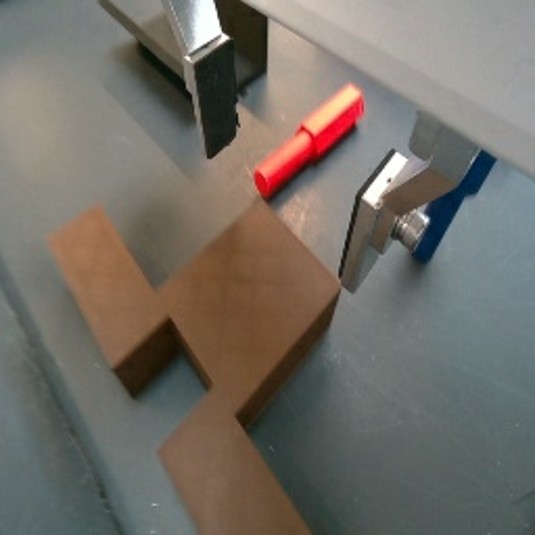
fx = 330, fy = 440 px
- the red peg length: 3.9 inches
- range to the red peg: 9.0 inches
